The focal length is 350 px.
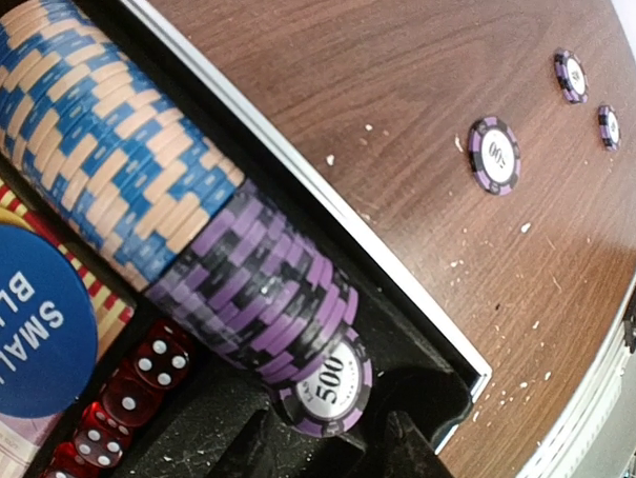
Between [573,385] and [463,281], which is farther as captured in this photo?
[573,385]

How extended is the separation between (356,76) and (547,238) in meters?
0.152

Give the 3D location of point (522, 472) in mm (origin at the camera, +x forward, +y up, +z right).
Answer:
(210, -188, 165)

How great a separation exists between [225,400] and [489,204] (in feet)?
0.482

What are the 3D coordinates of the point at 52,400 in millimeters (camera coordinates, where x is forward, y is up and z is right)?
(64, -39, -65)

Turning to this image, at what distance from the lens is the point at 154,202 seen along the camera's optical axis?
0.208 feet

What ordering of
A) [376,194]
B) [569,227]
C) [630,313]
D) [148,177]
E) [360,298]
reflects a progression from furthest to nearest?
[630,313] > [569,227] > [376,194] > [360,298] > [148,177]

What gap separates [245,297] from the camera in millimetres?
72

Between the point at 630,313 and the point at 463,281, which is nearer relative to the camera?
the point at 463,281

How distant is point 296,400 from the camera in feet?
0.322

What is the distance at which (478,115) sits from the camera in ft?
0.512

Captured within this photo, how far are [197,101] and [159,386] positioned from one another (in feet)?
0.256

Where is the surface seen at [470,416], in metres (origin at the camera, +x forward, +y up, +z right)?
(0.170, -0.100, 0.086)

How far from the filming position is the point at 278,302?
7.5 centimetres

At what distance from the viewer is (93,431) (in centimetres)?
7.9

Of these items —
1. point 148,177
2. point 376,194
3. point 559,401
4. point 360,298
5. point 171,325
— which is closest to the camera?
point 148,177

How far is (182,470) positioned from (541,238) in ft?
0.716

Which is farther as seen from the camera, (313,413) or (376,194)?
(376,194)

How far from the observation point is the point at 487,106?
0.520ft

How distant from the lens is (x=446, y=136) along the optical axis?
0.148 m

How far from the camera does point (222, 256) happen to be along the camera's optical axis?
70 mm

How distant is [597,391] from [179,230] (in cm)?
39.0

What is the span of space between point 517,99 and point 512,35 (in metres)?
0.044
